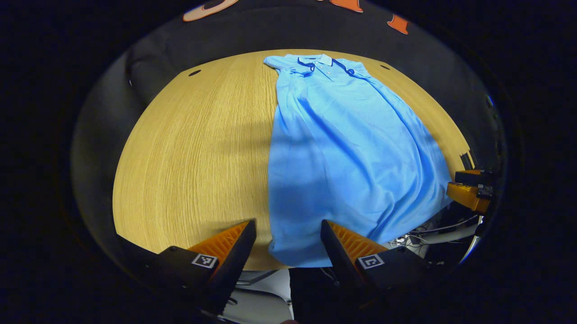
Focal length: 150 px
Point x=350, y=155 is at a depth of 17.7 centimeters.
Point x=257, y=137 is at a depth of 20.3 centimeters.
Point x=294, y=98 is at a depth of 23.1 centimeters.
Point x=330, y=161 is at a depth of 17.5 centimeters.
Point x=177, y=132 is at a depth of 21.5 centimeters.
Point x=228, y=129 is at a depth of 21.2 centimeters.
